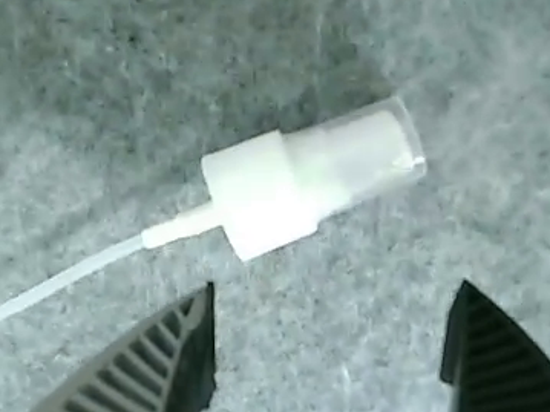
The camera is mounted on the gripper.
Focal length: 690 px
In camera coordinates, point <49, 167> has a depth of fifteen centimetres.
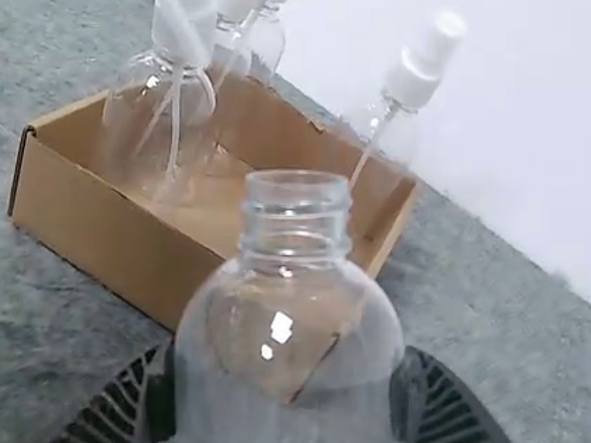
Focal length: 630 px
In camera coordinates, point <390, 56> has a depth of forty-six centimetres.
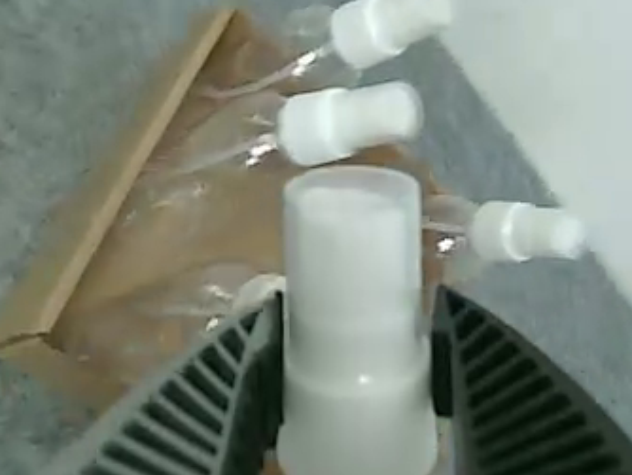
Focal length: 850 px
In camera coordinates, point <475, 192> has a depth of forty-five centimetres.
